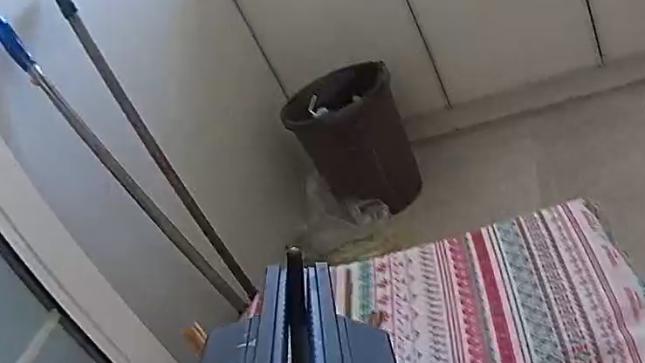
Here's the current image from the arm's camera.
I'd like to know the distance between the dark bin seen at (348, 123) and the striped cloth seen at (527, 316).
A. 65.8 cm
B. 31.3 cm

A.

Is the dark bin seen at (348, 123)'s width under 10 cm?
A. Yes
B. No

B.

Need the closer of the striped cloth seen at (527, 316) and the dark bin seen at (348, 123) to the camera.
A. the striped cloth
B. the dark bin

A.

